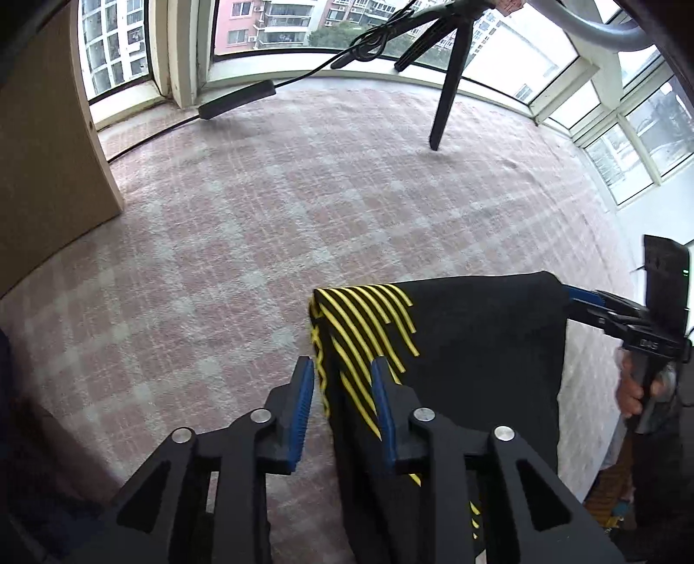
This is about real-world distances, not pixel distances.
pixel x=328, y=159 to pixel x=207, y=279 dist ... 0.140 m
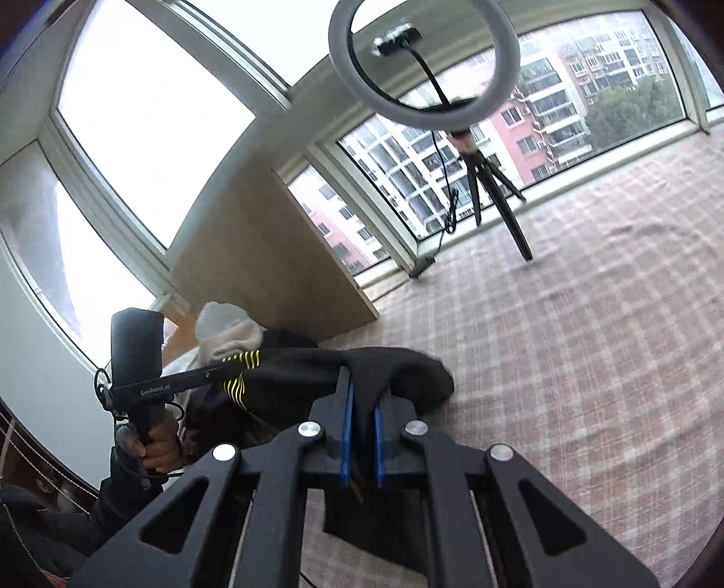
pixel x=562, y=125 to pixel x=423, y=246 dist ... 0.428 m
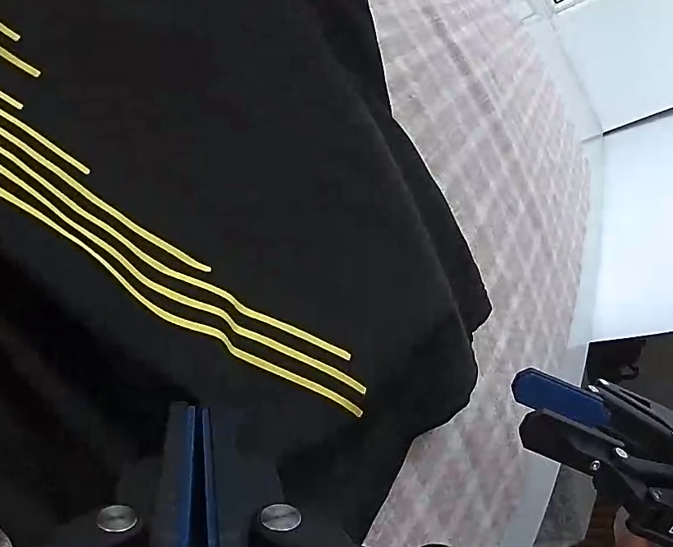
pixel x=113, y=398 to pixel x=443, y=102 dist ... 0.317 m
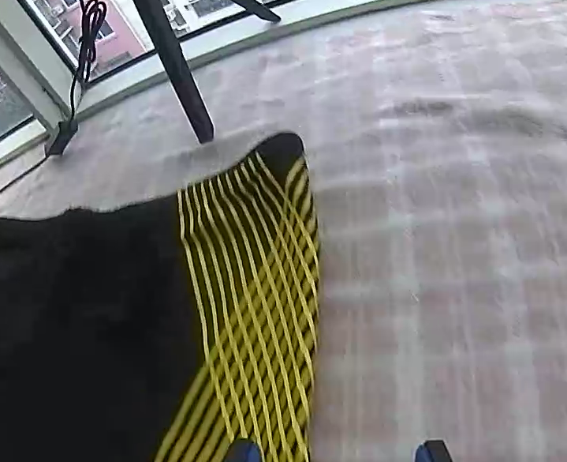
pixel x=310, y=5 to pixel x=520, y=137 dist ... 0.277 m
